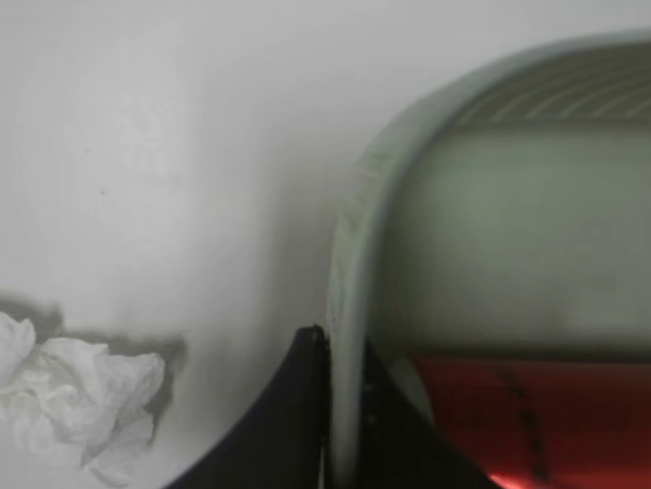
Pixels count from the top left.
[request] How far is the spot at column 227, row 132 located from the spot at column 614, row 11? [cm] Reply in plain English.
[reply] Measured point to point, the spot at column 227, row 132 and the spot at column 614, row 11 are 14 centimetres apart.
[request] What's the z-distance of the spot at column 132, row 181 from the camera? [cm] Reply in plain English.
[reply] The estimated depth of the spot at column 132, row 181 from the camera is 16 centimetres.
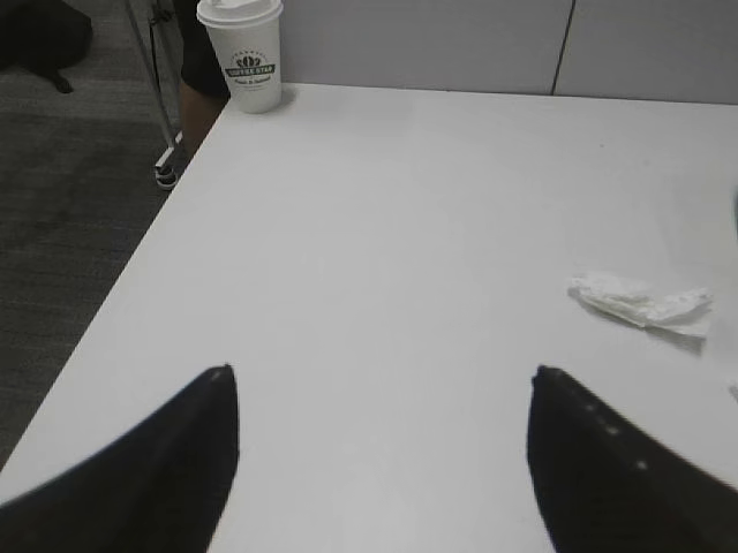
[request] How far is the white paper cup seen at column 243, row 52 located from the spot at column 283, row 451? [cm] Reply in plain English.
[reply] Measured point to point, the white paper cup seen at column 243, row 52 and the spot at column 283, row 451 are 42 centimetres apart.
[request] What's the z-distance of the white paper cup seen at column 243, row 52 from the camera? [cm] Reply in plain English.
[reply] The estimated depth of the white paper cup seen at column 243, row 52 from the camera is 60 centimetres.
